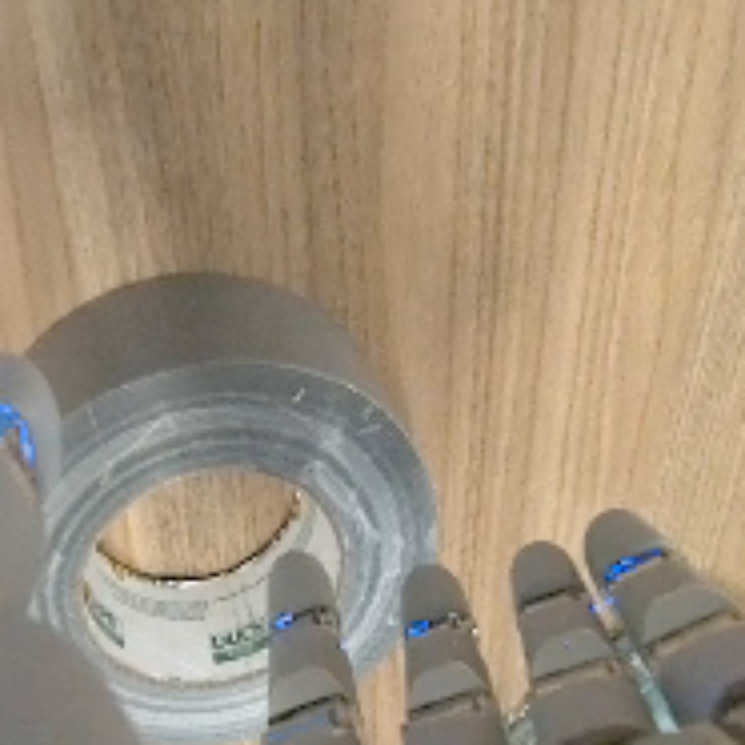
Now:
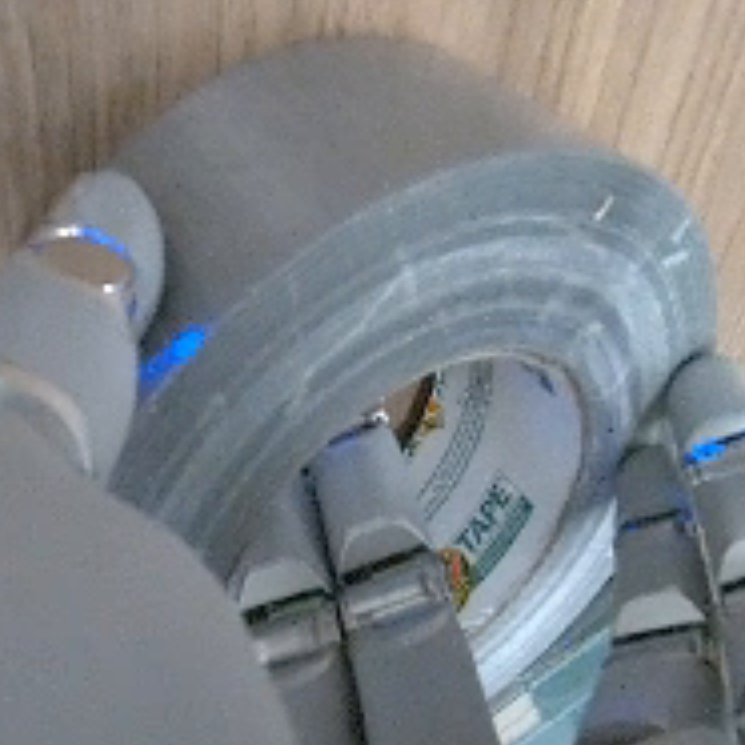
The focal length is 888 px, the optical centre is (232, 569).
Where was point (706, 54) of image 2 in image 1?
[595, 286]
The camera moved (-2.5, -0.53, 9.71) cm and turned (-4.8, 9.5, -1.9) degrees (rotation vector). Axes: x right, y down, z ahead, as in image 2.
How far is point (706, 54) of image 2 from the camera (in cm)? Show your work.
In image 1: (595, 286)
Lens distortion: small, but non-square pixels can throw off triangulation
Depth ≈ 16.8 cm
